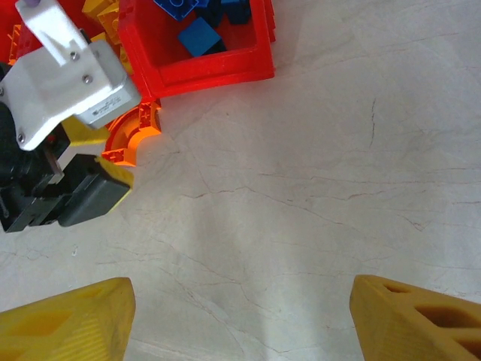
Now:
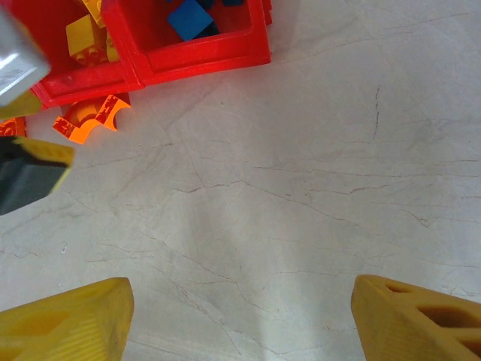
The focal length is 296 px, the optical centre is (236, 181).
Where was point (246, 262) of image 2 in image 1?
[250, 264]
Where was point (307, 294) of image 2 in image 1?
[307, 294]
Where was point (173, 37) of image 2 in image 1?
[182, 52]
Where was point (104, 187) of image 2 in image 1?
hidden
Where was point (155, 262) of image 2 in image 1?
[162, 264]
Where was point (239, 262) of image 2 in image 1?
[243, 264]
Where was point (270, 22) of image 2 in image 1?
[273, 40]
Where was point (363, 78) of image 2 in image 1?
[360, 92]
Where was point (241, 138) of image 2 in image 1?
[245, 146]
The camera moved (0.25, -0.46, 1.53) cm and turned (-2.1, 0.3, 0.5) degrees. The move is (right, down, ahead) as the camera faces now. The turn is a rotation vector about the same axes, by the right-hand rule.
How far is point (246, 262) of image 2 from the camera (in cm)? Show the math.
Match in image 1: (250, 264)
Lens distortion: small
Without the rotation = (250, 264) rotated by (2.1, -0.3, -0.5) degrees = (249, 252)
Disparity in y = 252 - 262 = -10 px
Pixels from centre = 252 - 181 = 71 px
Depth = (focal length * move down - pixels from centre * move ahead) / disparity = (296 * (-0.46) - 71 * 1.53) / (-10) = (-136.16 - 108.63) / (-10) = -244.79 / (-10) = 24.5 cm
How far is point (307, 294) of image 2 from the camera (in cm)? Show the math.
Match in image 1: (307, 294)
Lens distortion: small
Without the rotation = (307, 294) rotated by (2.1, -0.3, -0.5) degrees = (305, 281)
Disparity in y = 281 - 294 = -13 px
Pixels from centre = 281 - 181 = 100 px
Depth = (focal length * move down - pixels from centre * move ahead) / disparity = (296 * (-0.46) - 100 * 1.53) / (-13) = (-136.16 - 153) / (-13) = -289.16 / (-13) = 22.2 cm
